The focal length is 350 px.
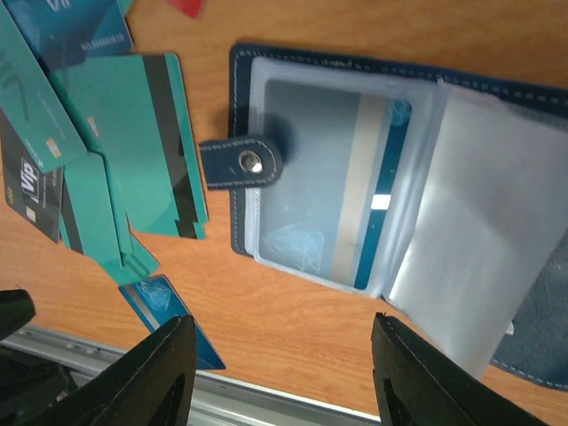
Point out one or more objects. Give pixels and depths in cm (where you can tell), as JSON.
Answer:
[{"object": "card holder", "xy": [258, 89], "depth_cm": 13.4}, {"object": "clear sleeve", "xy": [311, 177]}]

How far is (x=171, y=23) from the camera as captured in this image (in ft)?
0.476

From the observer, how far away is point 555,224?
104mm

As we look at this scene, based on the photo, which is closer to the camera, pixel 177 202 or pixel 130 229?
pixel 177 202

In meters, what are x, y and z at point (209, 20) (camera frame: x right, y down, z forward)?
(-0.029, -0.076, 0.138)

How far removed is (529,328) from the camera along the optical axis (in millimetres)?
141

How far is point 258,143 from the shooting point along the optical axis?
13.4cm

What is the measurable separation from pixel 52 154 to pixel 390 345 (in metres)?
0.216

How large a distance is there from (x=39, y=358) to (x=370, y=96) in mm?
437

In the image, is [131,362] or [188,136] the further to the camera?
[188,136]

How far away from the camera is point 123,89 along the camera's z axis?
0.552ft

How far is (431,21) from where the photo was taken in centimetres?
11.1

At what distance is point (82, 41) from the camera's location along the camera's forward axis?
164 mm

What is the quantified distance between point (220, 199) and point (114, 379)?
0.124m

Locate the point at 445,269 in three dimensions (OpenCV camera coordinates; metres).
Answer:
(0.062, 0.022, 0.131)

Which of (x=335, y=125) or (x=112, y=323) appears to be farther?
(x=112, y=323)

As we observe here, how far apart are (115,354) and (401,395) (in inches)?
13.22

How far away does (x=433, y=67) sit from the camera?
0.381 feet
